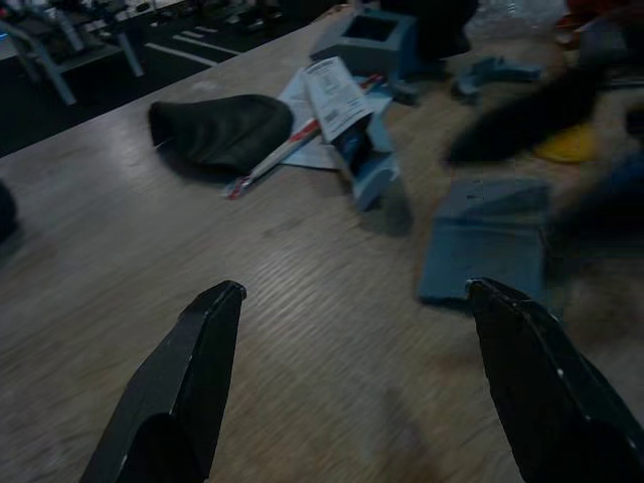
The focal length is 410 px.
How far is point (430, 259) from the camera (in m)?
0.186
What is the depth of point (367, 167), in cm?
23.4
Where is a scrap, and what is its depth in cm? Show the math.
Pixel: (485, 235)
Opposite edges: (428, 238), (542, 244)
Span in the image = sqrt((542 - 428)^2 + (244 - 238)^2) = 114 px
Actual span ≈ 4.8 cm
Depth = focal length * actual span / span in the image = 410 * 4.8 / 114 = 17.3 cm
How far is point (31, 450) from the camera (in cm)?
14.7
